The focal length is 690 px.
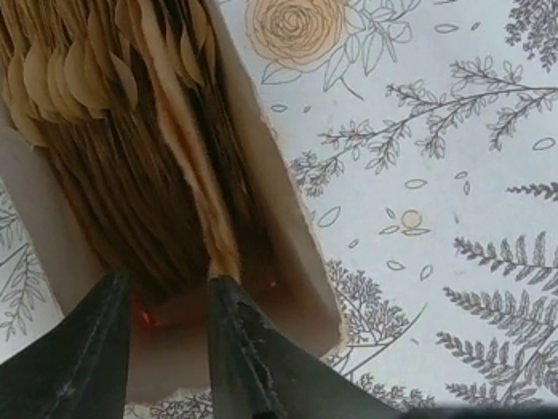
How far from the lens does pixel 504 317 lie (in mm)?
287

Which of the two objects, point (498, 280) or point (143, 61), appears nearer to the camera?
point (143, 61)

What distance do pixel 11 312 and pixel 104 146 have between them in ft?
0.439

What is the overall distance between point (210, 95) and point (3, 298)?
0.155 metres

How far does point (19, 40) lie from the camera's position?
16.2 centimetres

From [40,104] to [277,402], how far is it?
0.111m

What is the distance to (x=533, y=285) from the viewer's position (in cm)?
28.8

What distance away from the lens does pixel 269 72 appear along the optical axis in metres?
0.280

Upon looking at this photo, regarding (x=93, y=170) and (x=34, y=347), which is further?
(x=93, y=170)

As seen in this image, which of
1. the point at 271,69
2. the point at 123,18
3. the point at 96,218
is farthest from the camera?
the point at 271,69

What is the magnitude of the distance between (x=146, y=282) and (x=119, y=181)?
0.103 ft

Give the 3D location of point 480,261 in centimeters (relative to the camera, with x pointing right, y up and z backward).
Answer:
(7.7, -2.0, -28.6)

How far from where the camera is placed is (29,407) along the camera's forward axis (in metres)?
0.075

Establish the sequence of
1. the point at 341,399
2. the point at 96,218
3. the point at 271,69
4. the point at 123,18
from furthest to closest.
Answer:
the point at 271,69, the point at 96,218, the point at 123,18, the point at 341,399

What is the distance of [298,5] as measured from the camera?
28.1 centimetres

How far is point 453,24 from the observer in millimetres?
285

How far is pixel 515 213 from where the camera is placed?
0.287m

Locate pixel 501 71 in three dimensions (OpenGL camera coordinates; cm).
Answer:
(8.5, 5.4, -28.6)

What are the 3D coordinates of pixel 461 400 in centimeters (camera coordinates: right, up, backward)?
(7.0, -7.5, -28.6)

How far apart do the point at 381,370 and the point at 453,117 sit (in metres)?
0.104

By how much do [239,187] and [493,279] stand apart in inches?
5.72

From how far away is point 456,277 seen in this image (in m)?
0.286

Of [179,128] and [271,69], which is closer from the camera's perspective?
[179,128]
